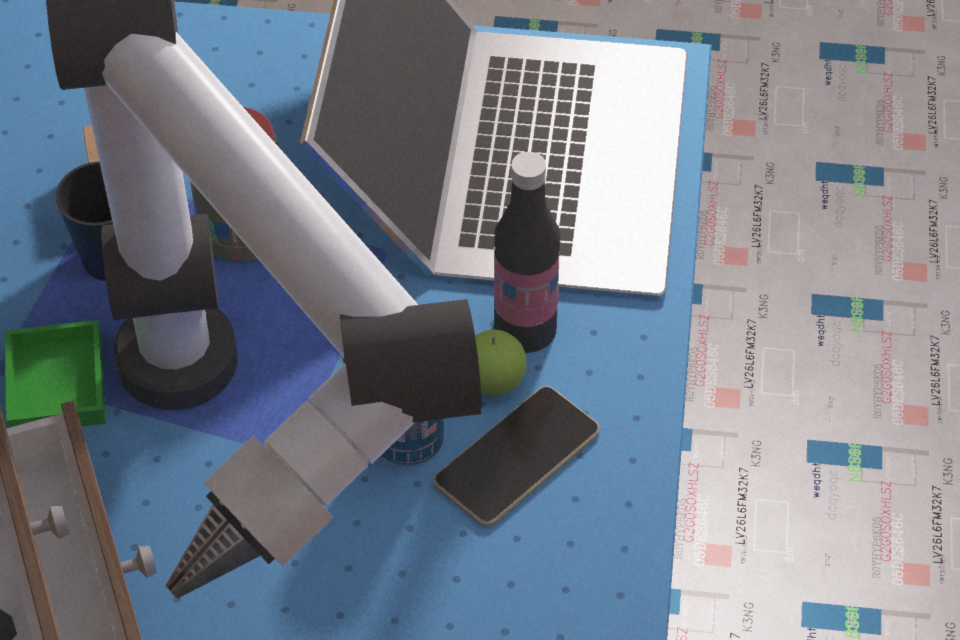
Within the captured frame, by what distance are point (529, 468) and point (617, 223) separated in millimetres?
304

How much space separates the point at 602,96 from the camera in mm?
2299

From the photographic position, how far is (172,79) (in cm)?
166.6

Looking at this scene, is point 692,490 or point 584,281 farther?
point 692,490

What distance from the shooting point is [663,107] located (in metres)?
2.289

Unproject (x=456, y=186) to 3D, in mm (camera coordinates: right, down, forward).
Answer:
(-23, -133, 2222)

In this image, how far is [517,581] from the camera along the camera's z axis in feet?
6.395

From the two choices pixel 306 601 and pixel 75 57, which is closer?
pixel 75 57

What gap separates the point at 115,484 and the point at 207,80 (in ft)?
1.601

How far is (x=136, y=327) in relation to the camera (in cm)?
203.0

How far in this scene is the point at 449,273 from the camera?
215.2cm

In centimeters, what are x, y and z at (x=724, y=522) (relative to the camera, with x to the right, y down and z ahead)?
(31.8, 26.3, 289.2)

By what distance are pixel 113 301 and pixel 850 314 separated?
1.428m

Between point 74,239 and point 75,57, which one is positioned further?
point 74,239

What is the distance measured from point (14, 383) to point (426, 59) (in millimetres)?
528

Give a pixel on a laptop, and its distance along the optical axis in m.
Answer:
(485,102), 2.293 m

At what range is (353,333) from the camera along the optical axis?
1.586 m

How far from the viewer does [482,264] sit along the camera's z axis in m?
2.159

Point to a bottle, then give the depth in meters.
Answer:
(527,259), 1.999 meters
